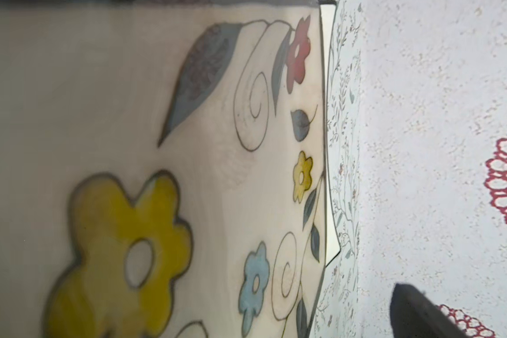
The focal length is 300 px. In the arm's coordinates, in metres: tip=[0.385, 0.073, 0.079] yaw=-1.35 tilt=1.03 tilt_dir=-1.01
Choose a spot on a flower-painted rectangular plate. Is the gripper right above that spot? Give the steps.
Flower-painted rectangular plate: pixel (146, 287)
Spot straight below the gripper: (122, 237)
Gap right in the picture ≈ -0.014 m, after correcting for the viewing angle (in raw pixels, the point is right of the landing spot)
Gap up in the picture ≈ 0.000 m
Picture right, in the arm's axes = (cos(yaw), sin(yaw)) = (cos(-1.35), sin(-1.35)) = (0.219, -0.976)
Picture up, in the arm's axes = (-sin(yaw), cos(yaw)) = (0.976, 0.219)
Move = gap right × picture right + gap up × picture up = -0.014 × (0.219, -0.976) + 0.000 × (0.976, 0.219) = (-0.003, 0.014) m
Target = tip + move = (0.385, 0.073) + (-0.003, 0.014) = (0.382, 0.087) m
Distance to move = √((-0.003)² + 0.014²) = 0.014 m
Lined up (within 0.02 m)? 0.014 < 0.02, so yes
